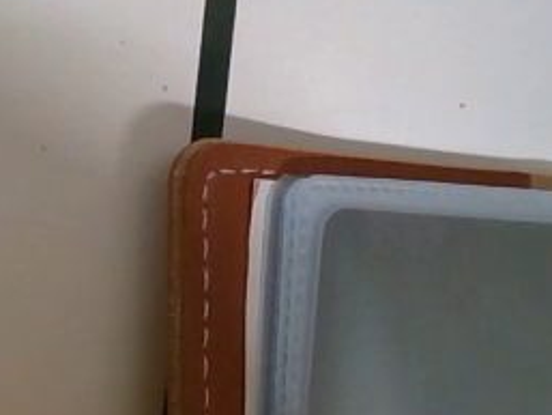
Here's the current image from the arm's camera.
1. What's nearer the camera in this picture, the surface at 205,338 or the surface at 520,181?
surface at 205,338
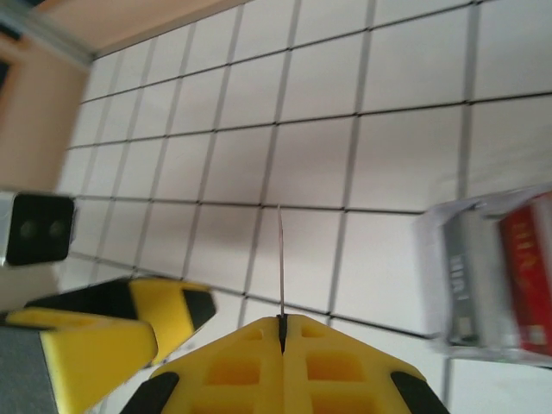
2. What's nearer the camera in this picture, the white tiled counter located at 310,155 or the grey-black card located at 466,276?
grey-black card
